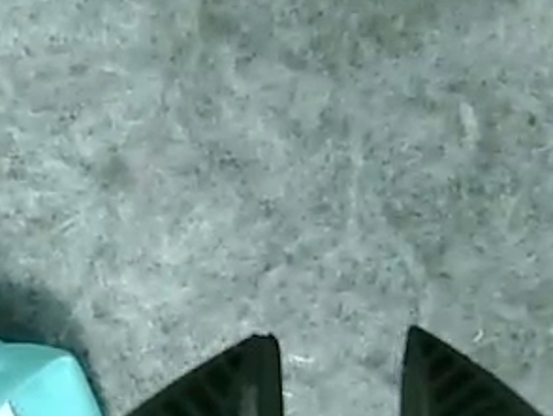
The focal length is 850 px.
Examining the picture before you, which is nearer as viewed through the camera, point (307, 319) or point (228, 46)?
point (228, 46)

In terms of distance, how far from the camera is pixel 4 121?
162 millimetres

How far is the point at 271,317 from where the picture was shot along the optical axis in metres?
0.182

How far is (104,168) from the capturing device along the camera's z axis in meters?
0.166

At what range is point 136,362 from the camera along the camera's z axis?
0.616 ft

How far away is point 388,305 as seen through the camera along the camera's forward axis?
0.181m

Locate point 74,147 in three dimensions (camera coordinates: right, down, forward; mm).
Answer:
(-38, -11, 164)

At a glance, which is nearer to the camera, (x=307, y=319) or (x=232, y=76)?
(x=232, y=76)

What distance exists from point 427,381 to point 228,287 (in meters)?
0.068

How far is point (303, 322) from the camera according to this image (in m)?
0.183

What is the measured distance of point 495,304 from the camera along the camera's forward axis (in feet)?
0.592

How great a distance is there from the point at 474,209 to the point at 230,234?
0.164 ft

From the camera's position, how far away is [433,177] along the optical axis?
16.6 cm

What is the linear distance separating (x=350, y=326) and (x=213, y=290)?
0.101 ft

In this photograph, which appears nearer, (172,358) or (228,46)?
(228,46)

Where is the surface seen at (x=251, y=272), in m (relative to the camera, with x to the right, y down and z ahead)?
(-0.005, 0.013, 0.177)

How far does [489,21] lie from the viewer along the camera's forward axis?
0.498ft

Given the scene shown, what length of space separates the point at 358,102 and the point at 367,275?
0.127 ft

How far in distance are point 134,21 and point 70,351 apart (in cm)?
7.5

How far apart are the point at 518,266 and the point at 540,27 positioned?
0.051m

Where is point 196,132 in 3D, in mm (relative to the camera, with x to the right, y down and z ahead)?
(-15, -14, 162)
